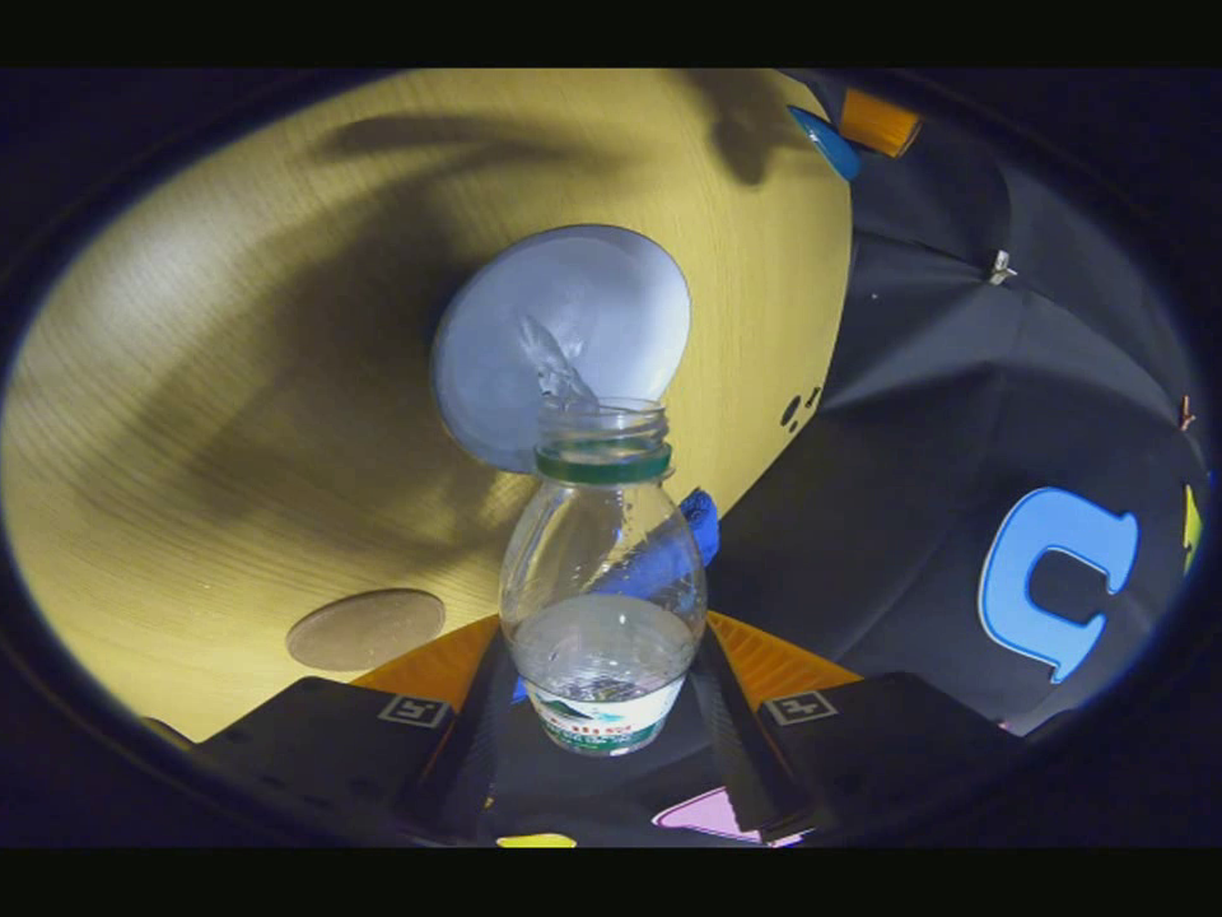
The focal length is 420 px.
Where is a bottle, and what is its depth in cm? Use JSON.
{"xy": [602, 603], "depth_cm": 10.5}
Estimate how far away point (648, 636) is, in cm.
10.8
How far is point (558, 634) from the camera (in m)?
0.108
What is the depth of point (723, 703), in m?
0.090
